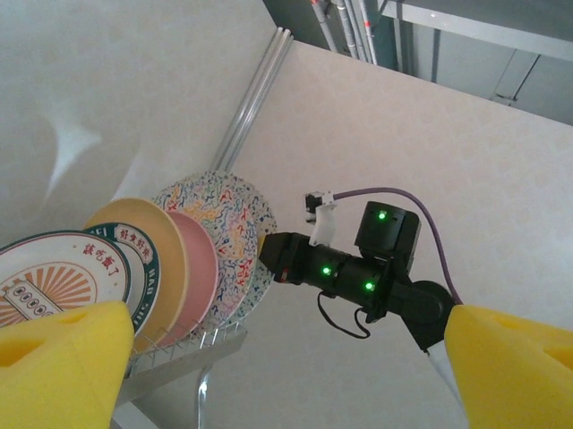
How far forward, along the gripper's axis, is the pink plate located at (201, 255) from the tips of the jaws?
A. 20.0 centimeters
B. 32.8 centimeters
B
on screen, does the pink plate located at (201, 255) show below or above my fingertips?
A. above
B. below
A
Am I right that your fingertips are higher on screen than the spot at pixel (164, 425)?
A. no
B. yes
B
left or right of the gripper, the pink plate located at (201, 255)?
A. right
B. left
B
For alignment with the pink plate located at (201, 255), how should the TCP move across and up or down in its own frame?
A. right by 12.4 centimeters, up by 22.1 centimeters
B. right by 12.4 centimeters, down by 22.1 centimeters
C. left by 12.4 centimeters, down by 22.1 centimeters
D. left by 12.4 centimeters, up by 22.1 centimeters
C
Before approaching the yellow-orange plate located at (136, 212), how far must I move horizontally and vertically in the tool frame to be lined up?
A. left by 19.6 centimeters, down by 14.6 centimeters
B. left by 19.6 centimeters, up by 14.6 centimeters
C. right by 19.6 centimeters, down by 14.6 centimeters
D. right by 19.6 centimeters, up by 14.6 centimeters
A
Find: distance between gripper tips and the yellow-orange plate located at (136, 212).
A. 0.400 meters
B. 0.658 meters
A
